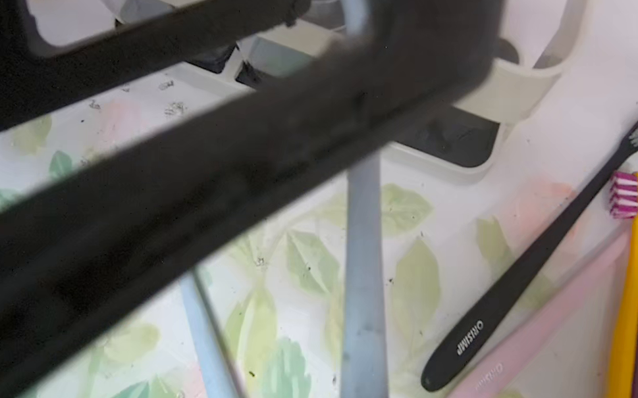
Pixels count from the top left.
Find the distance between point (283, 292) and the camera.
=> 23.6 cm
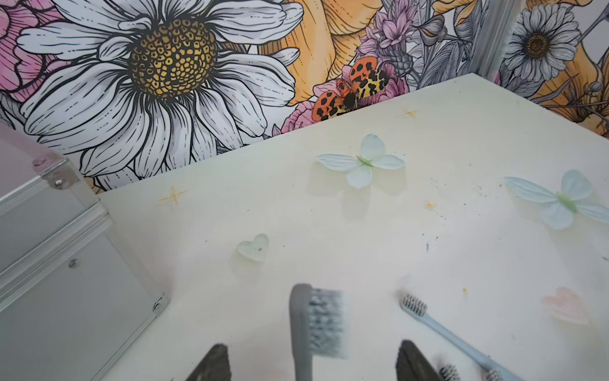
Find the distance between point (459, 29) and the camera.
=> 54.1 cm
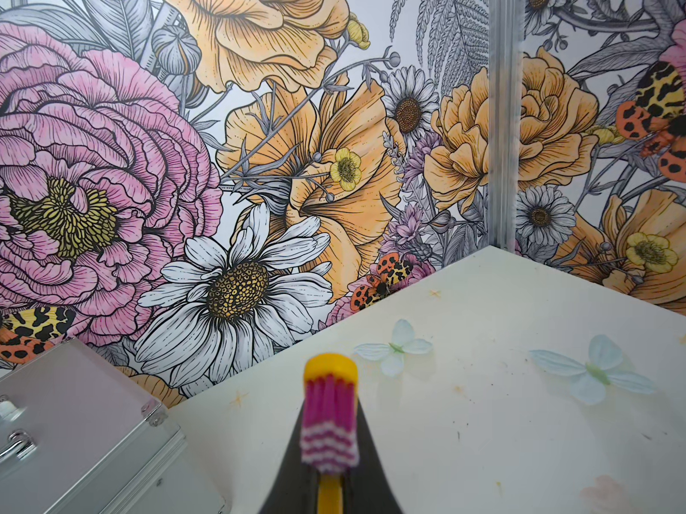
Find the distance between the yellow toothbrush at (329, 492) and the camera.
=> 6.4 cm
